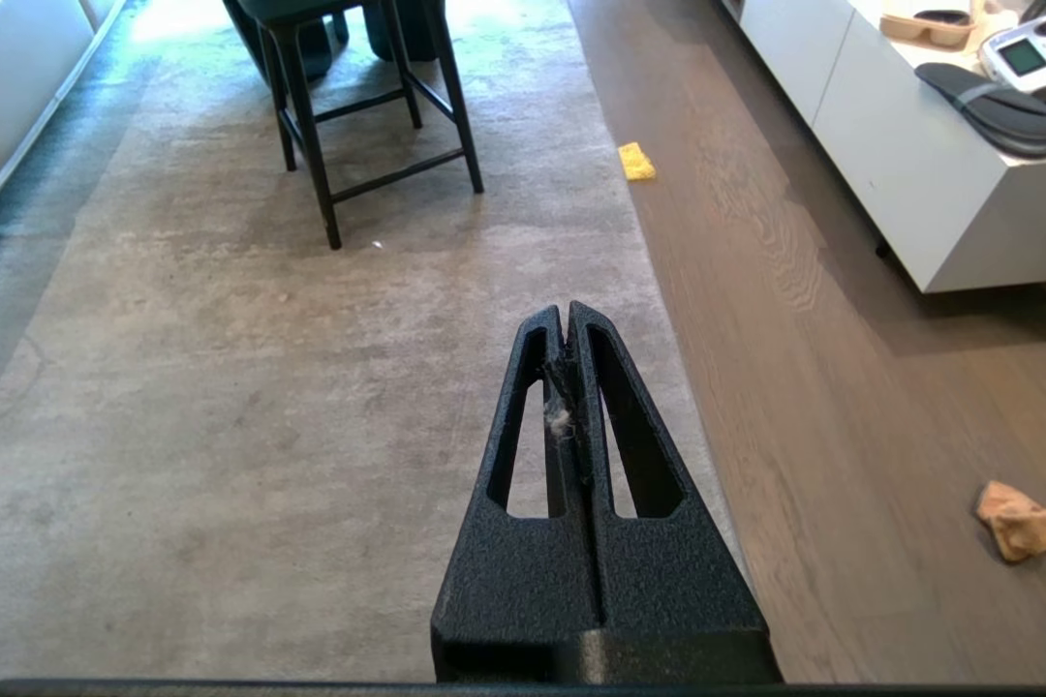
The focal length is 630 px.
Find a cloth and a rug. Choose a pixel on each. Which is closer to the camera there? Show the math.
Cloth: at (1023, 520), depth: about 96.2 cm
Rug: at (229, 386), depth: about 127.2 cm
Depths: 96.2 < 127.2
Closer: cloth
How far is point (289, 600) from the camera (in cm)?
101.1
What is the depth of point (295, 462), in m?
1.16
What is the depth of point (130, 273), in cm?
148.7
